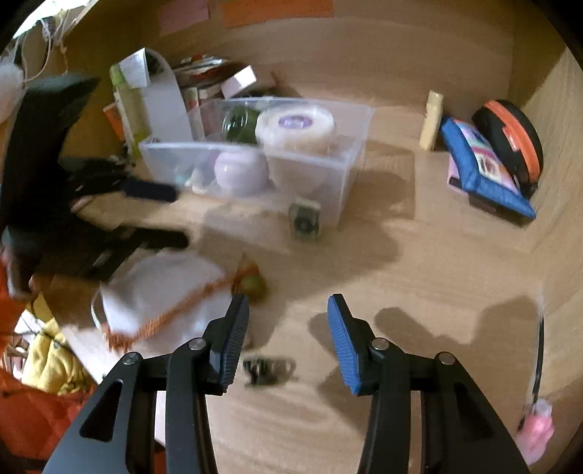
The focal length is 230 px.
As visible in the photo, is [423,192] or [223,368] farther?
[423,192]

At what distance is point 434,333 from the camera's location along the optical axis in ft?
0.443

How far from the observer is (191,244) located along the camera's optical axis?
8.25 inches

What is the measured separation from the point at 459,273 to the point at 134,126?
55.1cm

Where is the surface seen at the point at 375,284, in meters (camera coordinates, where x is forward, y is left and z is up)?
(0.169, -0.066, -0.037)

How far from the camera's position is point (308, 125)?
0.554ft

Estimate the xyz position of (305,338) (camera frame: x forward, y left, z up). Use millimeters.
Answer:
(145, -10, -69)

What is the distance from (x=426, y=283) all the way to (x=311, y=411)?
0.131 metres

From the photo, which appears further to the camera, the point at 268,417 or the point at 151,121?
the point at 151,121

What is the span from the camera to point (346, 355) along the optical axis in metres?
0.077

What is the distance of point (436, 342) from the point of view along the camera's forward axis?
5.12 inches

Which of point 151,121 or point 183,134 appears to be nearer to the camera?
point 183,134

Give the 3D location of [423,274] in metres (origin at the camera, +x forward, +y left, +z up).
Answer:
(0.169, -0.112, -0.031)

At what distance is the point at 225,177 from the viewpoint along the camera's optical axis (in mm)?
214

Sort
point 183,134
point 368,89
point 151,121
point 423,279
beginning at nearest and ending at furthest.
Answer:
1. point 423,279
2. point 183,134
3. point 368,89
4. point 151,121

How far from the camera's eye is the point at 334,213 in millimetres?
195

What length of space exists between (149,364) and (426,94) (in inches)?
17.58

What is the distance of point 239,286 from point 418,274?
0.474ft

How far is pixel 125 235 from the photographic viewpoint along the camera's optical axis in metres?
0.115

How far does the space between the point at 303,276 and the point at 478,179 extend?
0.694 ft

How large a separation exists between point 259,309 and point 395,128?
14.52 inches

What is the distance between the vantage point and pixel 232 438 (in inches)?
3.90

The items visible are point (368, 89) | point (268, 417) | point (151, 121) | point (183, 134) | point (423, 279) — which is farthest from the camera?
point (151, 121)
